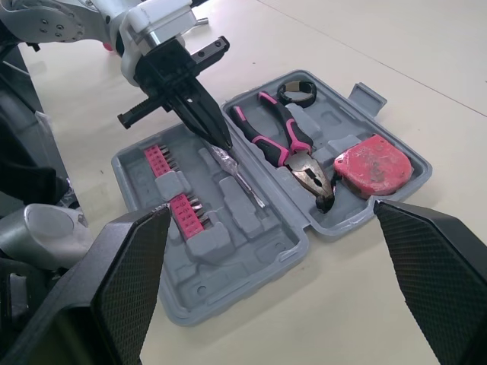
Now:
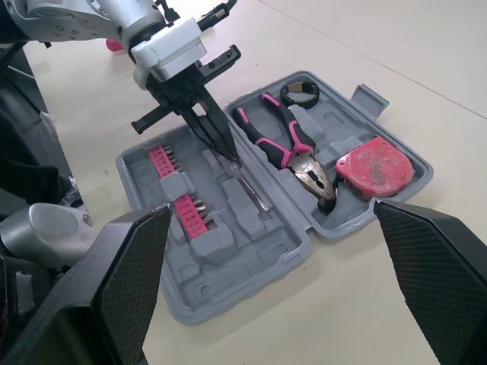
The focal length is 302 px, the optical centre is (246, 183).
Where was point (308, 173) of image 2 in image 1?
[306, 171]
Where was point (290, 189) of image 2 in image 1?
[287, 187]
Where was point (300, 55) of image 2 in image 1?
[297, 53]
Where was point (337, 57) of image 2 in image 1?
[334, 55]
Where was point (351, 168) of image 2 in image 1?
[349, 166]
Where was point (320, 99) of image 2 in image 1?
[318, 98]
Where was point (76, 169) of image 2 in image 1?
[71, 168]
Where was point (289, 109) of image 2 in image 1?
[286, 107]
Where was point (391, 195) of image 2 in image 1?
[390, 193]
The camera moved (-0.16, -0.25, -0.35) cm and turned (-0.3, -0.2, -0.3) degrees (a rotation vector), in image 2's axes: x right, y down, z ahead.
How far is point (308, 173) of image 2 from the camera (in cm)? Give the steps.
Same point in image 1: (306, 171)
Lens distortion: small
With the camera's turn undone = (306, 171) rotated by (0.3, 0.2, 0.3) degrees = (307, 170)
Parallax in y = 170 - 173 = -3 px, too small to triangulate
Depth ≈ 28.2 cm
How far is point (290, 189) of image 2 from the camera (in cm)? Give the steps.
Same point in image 1: (287, 187)
Lens distortion: small
With the camera's turn undone = (287, 187) rotated by (0.3, 0.2, 0.3) degrees = (288, 186)
Parallax in y = 186 - 189 = -3 px, too small to triangulate
Depth ≈ 27.3 cm
